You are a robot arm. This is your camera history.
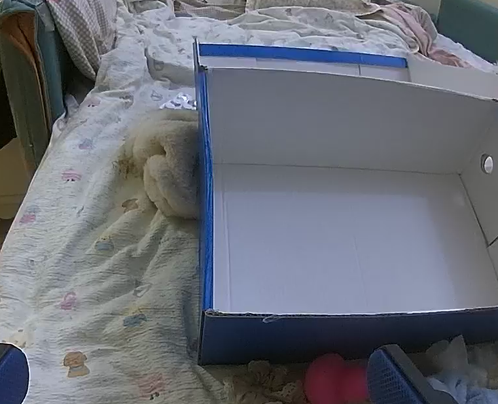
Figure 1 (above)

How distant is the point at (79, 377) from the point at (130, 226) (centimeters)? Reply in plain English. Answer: About 17.7 centimeters.
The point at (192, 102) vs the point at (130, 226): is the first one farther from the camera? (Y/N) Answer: Y
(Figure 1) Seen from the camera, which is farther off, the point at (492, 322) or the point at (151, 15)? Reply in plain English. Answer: The point at (151, 15) is more distant.
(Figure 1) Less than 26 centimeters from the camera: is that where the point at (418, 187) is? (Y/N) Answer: N
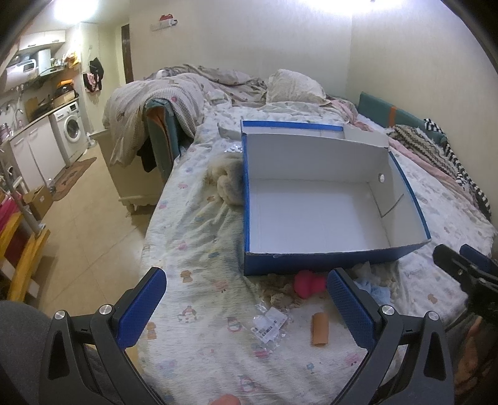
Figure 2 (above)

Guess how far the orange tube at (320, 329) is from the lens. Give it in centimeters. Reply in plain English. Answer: The orange tube at (320, 329) sits about 23.1 centimeters away.
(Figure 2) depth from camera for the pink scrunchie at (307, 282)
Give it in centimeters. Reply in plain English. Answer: 26.4 centimeters.
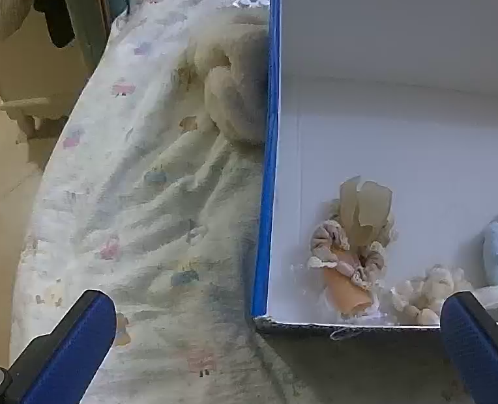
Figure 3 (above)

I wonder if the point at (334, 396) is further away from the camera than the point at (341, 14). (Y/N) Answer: N
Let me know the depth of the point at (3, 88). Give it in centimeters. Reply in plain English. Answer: Maybe 89.2 centimeters.
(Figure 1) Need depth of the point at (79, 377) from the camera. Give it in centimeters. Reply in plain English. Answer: Close to 26.8 centimeters.
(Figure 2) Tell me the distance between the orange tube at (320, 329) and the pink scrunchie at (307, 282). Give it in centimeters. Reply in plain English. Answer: That's roughly 7.8 centimeters.
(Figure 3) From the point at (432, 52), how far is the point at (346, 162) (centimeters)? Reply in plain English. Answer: Just about 12.1 centimeters.
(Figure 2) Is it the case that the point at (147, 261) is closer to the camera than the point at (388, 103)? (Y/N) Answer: Y
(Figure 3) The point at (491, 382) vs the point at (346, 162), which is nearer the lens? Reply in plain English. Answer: That would be the point at (491, 382).
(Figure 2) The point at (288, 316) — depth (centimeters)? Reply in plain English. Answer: Roughly 25.2 centimeters.
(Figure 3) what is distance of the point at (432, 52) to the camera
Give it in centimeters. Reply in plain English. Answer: Maybe 29.5 centimeters.
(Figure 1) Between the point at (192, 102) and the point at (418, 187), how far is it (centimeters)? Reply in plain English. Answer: Close to 39.0 centimeters.
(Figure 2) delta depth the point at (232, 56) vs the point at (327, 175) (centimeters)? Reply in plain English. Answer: Depth difference is 84.0 centimeters.
